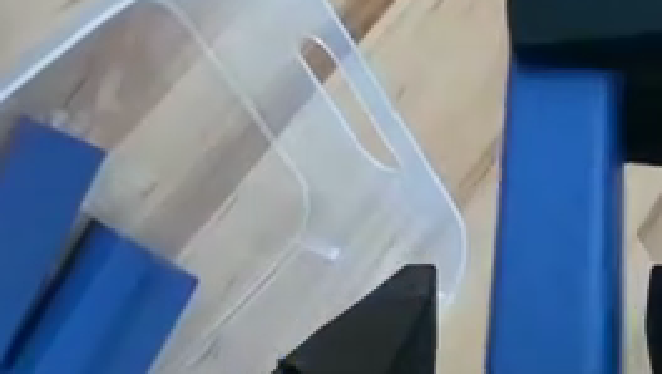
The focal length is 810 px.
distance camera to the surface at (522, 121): 0.100 m
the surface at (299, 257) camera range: 0.344 m
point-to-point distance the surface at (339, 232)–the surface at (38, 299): 0.123 m
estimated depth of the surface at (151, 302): 0.291 m
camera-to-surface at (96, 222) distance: 0.282 m
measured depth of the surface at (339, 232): 0.352 m
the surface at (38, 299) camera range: 0.276 m
